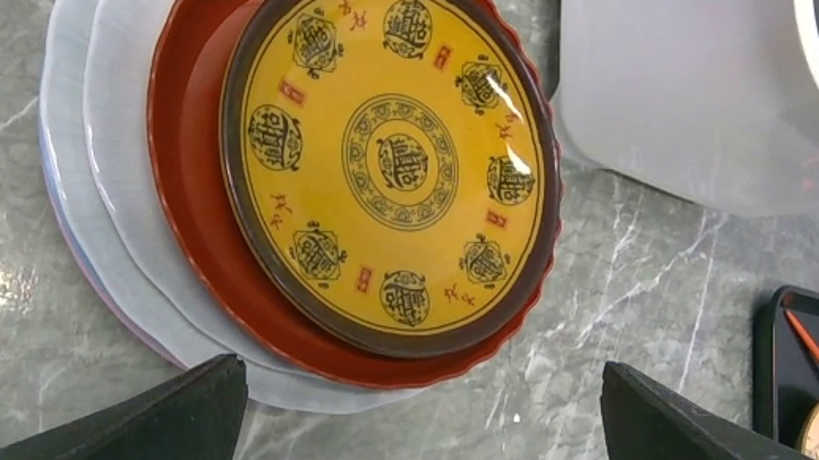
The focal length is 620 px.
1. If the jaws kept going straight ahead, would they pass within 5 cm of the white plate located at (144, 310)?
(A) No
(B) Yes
A
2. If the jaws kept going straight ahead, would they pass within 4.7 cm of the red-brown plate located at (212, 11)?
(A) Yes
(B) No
B
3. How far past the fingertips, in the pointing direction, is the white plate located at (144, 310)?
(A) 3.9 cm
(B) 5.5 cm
A
